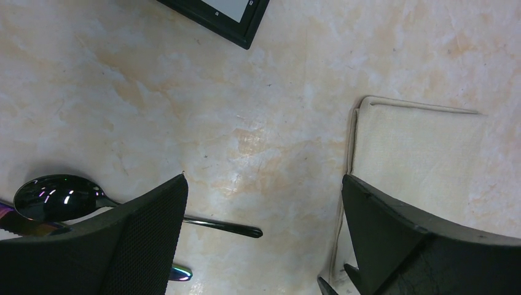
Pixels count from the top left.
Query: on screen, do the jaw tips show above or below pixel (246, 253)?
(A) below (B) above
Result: B
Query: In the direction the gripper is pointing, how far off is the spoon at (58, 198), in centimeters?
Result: 1.1 centimeters.
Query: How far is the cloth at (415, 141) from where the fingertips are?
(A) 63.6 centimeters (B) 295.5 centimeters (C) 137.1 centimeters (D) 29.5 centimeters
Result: D
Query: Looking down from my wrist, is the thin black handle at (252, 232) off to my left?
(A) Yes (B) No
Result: A
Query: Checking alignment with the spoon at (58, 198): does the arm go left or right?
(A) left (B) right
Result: A
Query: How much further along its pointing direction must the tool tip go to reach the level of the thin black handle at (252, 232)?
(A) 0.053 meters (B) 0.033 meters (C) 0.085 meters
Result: B
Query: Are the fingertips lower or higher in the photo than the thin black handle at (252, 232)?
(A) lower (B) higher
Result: B
